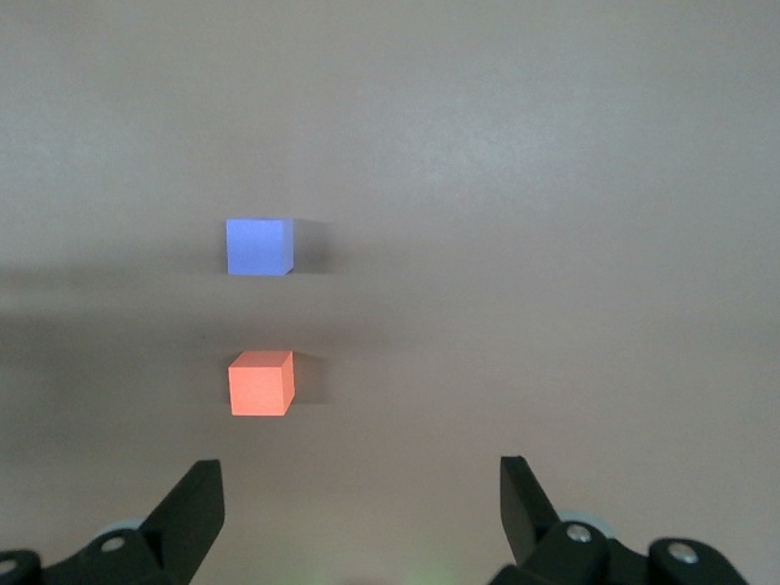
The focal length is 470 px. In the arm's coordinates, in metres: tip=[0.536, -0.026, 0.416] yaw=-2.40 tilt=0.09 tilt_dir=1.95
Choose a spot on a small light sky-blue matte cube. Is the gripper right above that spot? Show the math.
Small light sky-blue matte cube: pixel (258, 240)
Spot straight below the gripper: (391, 275)
Error right in the picture ≈ -0.139 m
Error up in the picture ≈ 0.049 m
Picture right, in the arm's axes = (cos(yaw), sin(yaw)) = (cos(-2.40), sin(-2.40)) = (-0.737, -0.675)
Picture up, in the arm's axes = (-sin(yaw), cos(yaw)) = (0.675, -0.737)
Move = error right × picture right + error up × picture up = -0.139 × (-0.737, -0.675) + 0.049 × (0.675, -0.737) = (0.136, 0.058) m
Goal = tip + move = (0.536, -0.026) + (0.136, 0.058) = (0.672, 0.032) m
Length of the move = √(0.136² + 0.058²) = 0.148 m
Lined up (within 0.02 m)? 0.148 ≥ 0.02, so no
